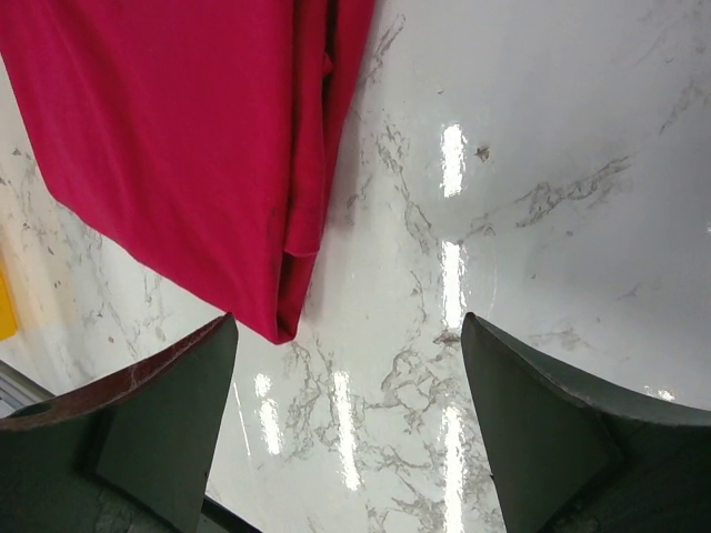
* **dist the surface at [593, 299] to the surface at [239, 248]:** 0.16 m.
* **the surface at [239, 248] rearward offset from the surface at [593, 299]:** 0.07 m.
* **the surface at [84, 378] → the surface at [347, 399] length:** 0.38 m.
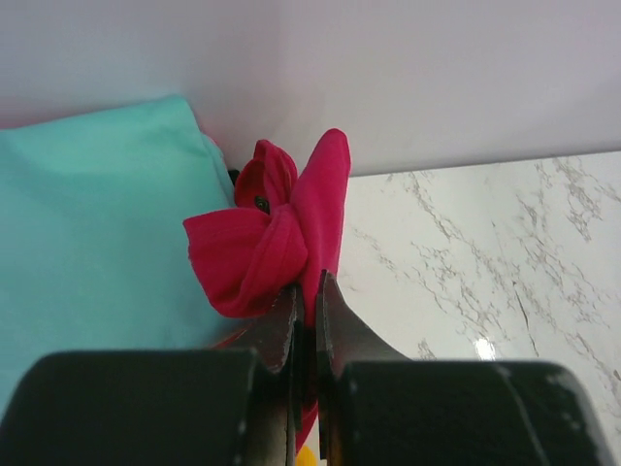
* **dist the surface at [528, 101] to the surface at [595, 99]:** 0.11 m.
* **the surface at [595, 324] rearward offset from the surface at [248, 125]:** 0.16 m.
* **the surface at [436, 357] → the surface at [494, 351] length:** 0.08 m.
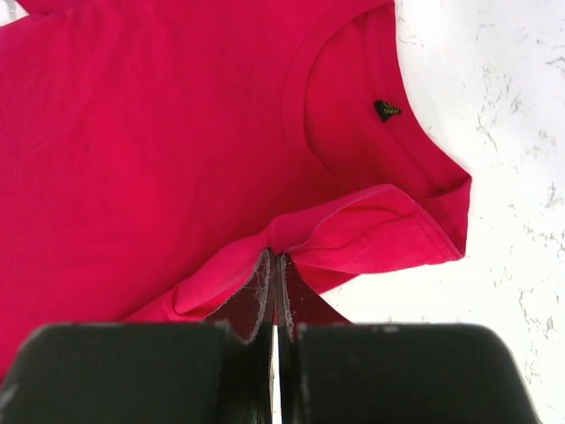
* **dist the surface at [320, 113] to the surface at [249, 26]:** 0.09 m.
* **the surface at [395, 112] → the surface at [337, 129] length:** 0.04 m.
